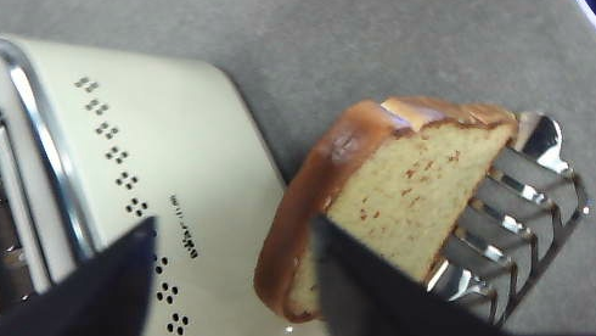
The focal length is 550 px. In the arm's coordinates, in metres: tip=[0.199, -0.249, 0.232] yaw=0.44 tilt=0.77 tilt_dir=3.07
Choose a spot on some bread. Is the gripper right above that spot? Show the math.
Bread: pixel (389, 195)
Going straight down, the gripper lands at: (511, 170)
Gap right in the picture: about -0.021 m
Gap up in the picture: about -0.003 m
Picture right, in the arm's axes = (cos(yaw), sin(yaw)) = (cos(0.44), sin(0.44)) = (0.905, 0.426)
Picture up, in the arm's axes = (-sin(yaw), cos(yaw)) = (-0.426, 0.905)
Move = gap right * picture right + gap up * picture up = -0.021 * (0.905, 0.426) + (-0.003) * (-0.426, 0.905) = (-0.018, -0.012) m
Goal = tip + move = (0.199, -0.249) + (-0.018, -0.012) = (0.181, -0.261) m
Length of the move = sqrt((-0.018)^2 + (-0.012)^2) = 0.022 m
Lined up (within 0.02 m)? 0.022 >= 0.02, so no
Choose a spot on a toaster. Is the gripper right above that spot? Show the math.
Toaster: pixel (166, 195)
Going straight down, the gripper lands at: (511, 170)
Gap right in the picture: about -0.121 m
Gap up in the picture: about -0.007 m
Picture right, in the arm's axes = (cos(yaw), sin(yaw)) = (cos(0.44), sin(0.44)) = (0.905, 0.426)
Picture up, in the arm's axes = (-sin(yaw), cos(yaw)) = (-0.426, 0.905)
Move = gap right * picture right + gap up * picture up = -0.121 * (0.905, 0.426) + (-0.007) * (-0.426, 0.905) = (-0.107, -0.058) m
Goal = tip + move = (0.199, -0.249) + (-0.107, -0.058) = (0.092, -0.307) m
Length of the move = sqrt((-0.107)^2 + (-0.058)^2) = 0.122 m
Lined up (within 0.02 m)? 0.122 >= 0.02, so no
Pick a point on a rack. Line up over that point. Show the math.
Rack: pixel (523, 218)
Going straight down, the gripper lands at: (511, 170)
Gap right in the picture: about 0.006 m
Gap up in the picture: about -0.025 m
Picture right, in the arm's axes = (cos(yaw), sin(yaw)) = (cos(0.44), sin(0.44)) = (0.905, 0.426)
Picture up, in the arm's axes = (-sin(yaw), cos(yaw)) = (-0.426, 0.905)
Move = gap right * picture right + gap up * picture up = 0.006 * (0.905, 0.426) + (-0.025) * (-0.426, 0.905) = (0.016, -0.020) m
Goal = tip + move = (0.199, -0.249) + (0.016, -0.020) = (0.215, -0.269) m
Length of the move = sqrt(0.016^2 + (-0.020)^2) = 0.026 m
Lined up to begin with (within 0.02 m)? 0.026 >= 0.02, so no
